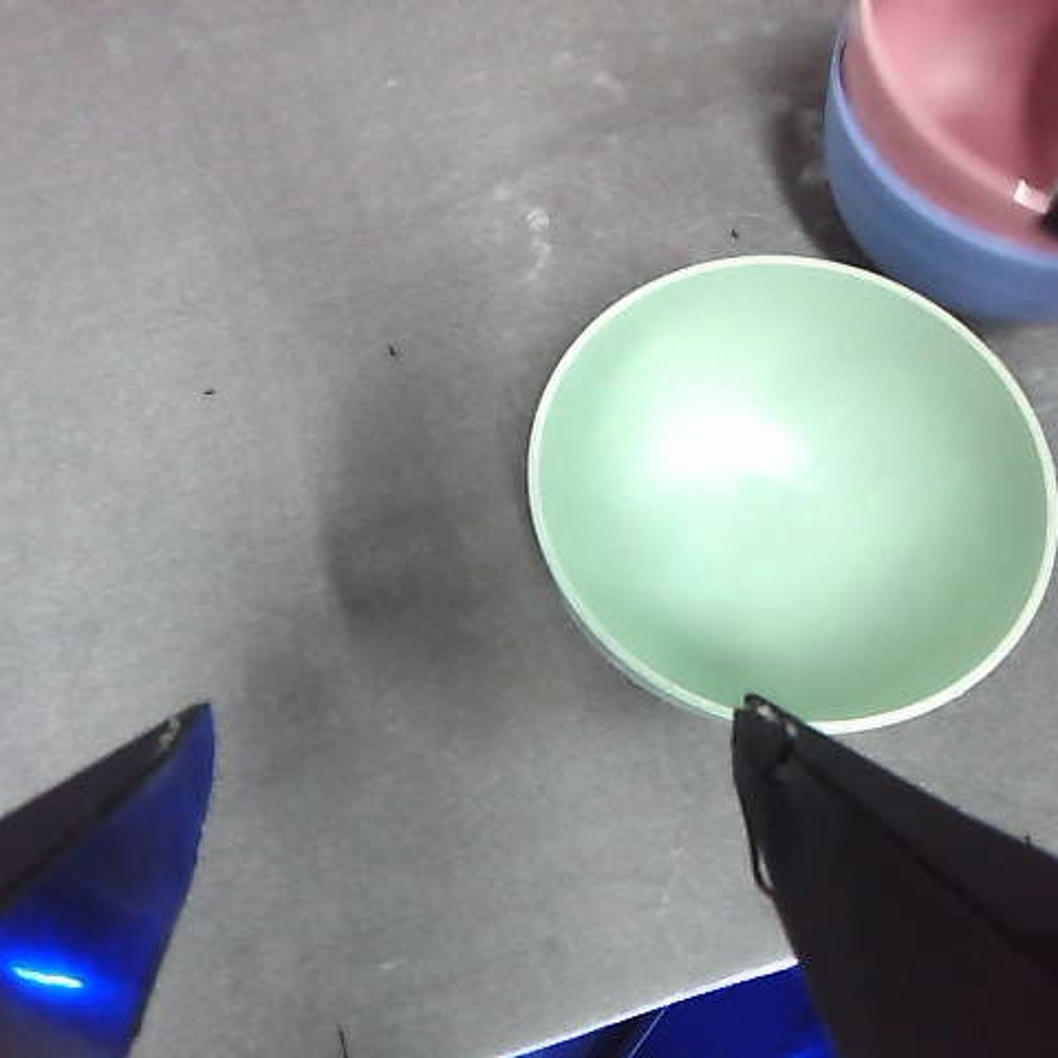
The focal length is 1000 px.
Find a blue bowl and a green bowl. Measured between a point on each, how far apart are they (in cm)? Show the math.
Blue bowl: pixel (940, 254), depth ≈ 32.4 cm
Green bowl: pixel (794, 479), depth ≈ 35.6 cm
Offset across the image ≈ 8.0 cm
Depth offset = 35.6 - 32.4 = 3.2 cm
Total distance = sqrt(offset across the image^2 + depth offset^2) = sqrt(8.0^2 + 3.2^2) = 8.6 cm
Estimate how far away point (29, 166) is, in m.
0.44
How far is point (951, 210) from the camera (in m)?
0.31
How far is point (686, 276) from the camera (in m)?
0.31
